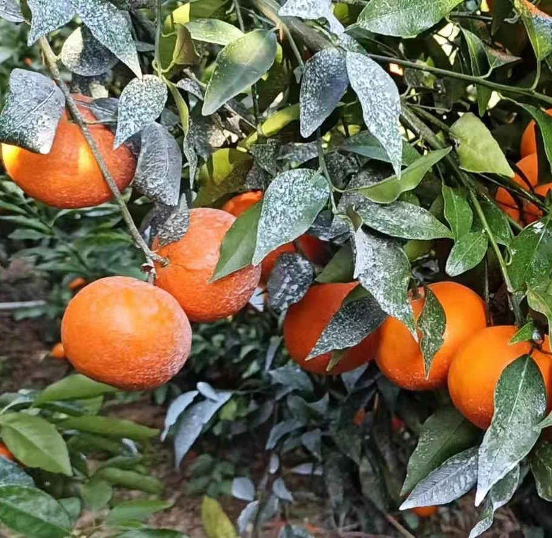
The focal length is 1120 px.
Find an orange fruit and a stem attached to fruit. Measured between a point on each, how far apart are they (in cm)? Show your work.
Orange fruit: at (125, 333), depth ≈ 62.0 cm
Stem attached to fruit: at (96, 153), depth ≈ 62.4 cm
Difference across the image ≈ 10.2 cm
Depth difference = 62.4 - 62.0 = 0.4 cm
Straight-line distance = √(difference across the image² + depth difference²) = √(10.2² + 0.4²) = 10.2 cm
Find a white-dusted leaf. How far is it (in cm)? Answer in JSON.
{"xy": [511, 423], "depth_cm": 60.4}
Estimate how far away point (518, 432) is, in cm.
60.2
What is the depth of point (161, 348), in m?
0.63
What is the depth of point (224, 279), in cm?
65.0
